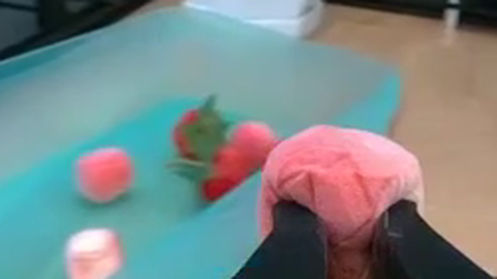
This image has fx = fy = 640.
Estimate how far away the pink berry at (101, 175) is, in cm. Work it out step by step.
Physical span ≈ 3.2 cm
Endpoints: (78, 187), (131, 161)
Span in the image = √((131 - 78)² + (187 - 161)²) = 59 px
Distance from the camera = focal length · physical span / span in the image = 640 · 3.2 / 59 = 34.7 cm
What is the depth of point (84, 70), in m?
0.45
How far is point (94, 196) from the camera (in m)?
0.36
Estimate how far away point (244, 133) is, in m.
0.39
